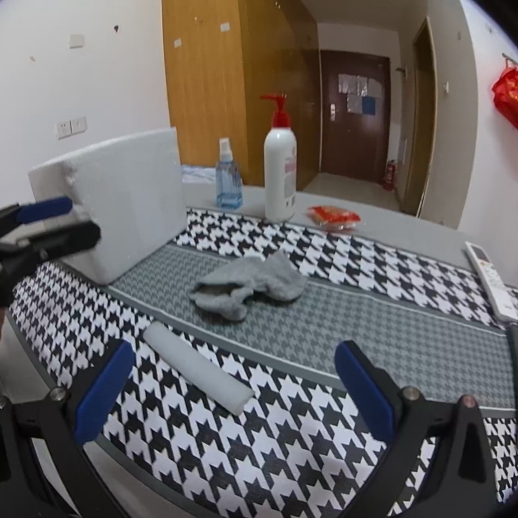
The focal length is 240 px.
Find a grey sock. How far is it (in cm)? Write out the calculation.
Position in the image: (249, 285)
Edge pixels: (195, 305), (295, 268)
Apparent size = √((295 - 195)² + (305 - 268)²) = 107 px
Actual size ≈ 10.8 cm
Depth = focal length · actual size / apparent size = 240 · 10.8 / 107 = 24.2 cm
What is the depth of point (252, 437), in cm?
13.3
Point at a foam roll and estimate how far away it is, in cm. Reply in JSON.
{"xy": [197, 367], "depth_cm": 17.2}
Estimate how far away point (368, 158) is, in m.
2.94
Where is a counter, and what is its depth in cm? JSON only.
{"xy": [413, 319], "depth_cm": 19.6}
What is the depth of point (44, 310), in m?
0.24
